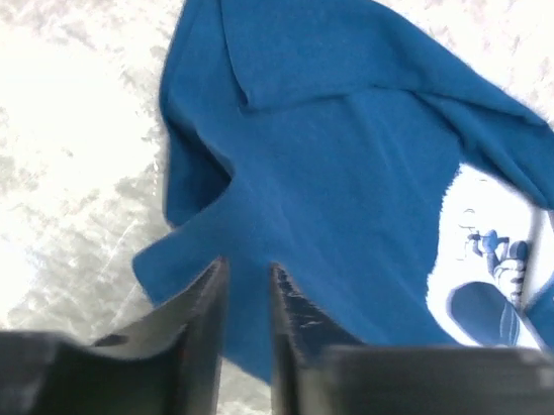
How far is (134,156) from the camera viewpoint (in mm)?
256

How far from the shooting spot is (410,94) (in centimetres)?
34.5

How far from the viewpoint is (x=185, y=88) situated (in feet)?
0.879

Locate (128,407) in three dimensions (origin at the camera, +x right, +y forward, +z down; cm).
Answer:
(-2.3, 6.0, 3.2)

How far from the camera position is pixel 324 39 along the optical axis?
0.309 metres

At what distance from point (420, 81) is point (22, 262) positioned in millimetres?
323

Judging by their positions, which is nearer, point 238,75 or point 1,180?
point 1,180

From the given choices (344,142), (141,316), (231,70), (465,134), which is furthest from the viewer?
(465,134)

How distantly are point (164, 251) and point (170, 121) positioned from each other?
8.7 cm

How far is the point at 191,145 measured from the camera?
0.269m

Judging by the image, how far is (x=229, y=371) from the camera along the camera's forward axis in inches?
11.40

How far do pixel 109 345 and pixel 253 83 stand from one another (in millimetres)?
245

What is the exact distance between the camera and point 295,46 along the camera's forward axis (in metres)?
0.301

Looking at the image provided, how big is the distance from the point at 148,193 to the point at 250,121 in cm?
8.9

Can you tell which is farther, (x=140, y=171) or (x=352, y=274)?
(x=352, y=274)

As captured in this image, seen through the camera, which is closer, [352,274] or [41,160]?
[41,160]

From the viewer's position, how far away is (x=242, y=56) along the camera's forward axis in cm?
28.4

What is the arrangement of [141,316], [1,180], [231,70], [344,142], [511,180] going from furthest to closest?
[511,180] → [344,142] → [231,70] → [1,180] → [141,316]

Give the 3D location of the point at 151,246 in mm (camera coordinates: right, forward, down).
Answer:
(-83, 258, 26)

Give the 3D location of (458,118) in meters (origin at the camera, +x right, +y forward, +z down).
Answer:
(0.159, 0.355, -0.078)

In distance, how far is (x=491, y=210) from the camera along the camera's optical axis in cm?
38.9

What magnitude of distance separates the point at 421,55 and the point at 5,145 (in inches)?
12.03

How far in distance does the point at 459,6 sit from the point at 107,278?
1.262 ft
